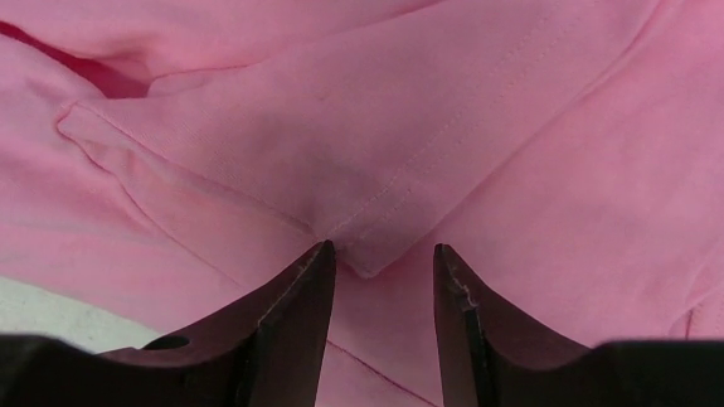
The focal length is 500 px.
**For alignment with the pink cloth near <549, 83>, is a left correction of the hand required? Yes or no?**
No.

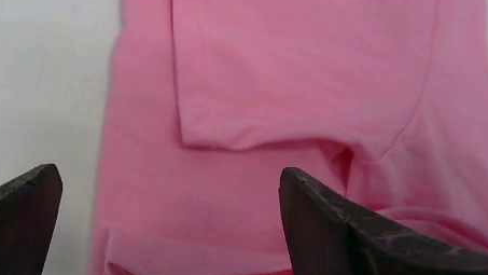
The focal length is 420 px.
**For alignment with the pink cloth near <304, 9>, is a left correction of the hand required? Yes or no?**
No.

